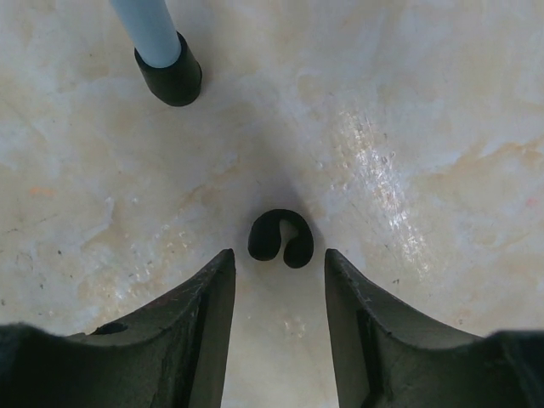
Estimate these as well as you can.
> Give me the depth of the spot at pixel (532, 59). In cm, please. Format: JSON
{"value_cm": 14.0}
> What's the camera depth reading for the spot at pixel (108, 161)? In cm, please. Format: JSON
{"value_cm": 15.2}
> What's the distance to the spot at pixel (182, 272) from the camera position? In cm, please. Format: JSON
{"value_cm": 16.1}
